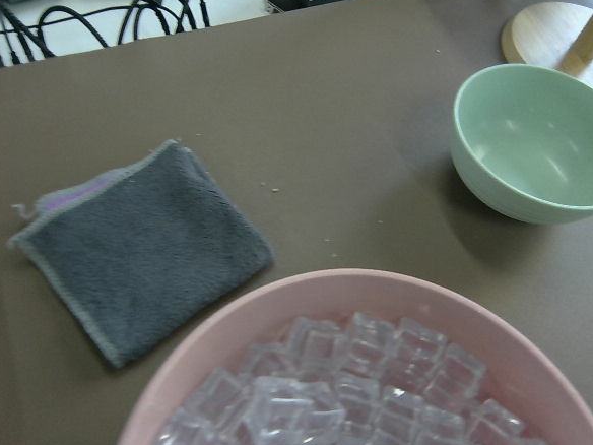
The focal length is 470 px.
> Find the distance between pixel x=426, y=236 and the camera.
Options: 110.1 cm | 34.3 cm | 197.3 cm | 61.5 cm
34.3 cm
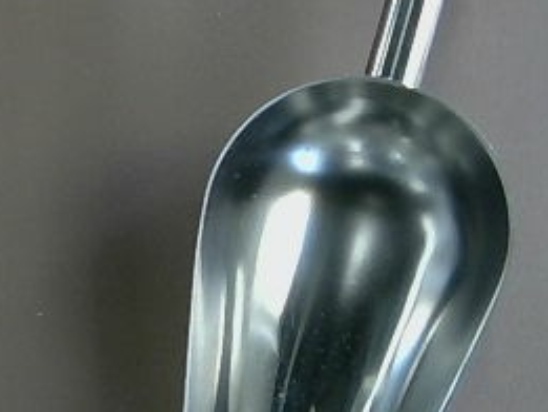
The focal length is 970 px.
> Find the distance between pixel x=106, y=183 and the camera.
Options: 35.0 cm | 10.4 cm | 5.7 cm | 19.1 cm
35.0 cm
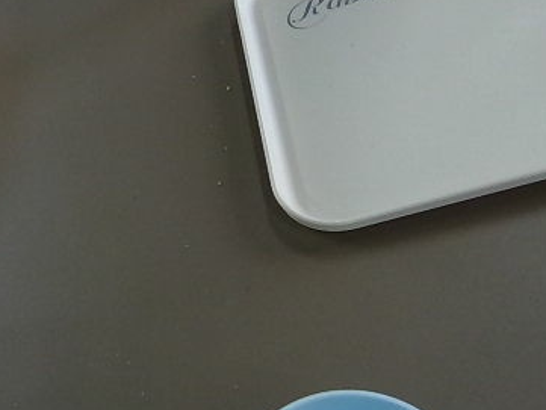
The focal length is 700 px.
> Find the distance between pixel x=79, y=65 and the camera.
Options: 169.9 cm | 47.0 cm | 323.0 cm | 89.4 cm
47.0 cm
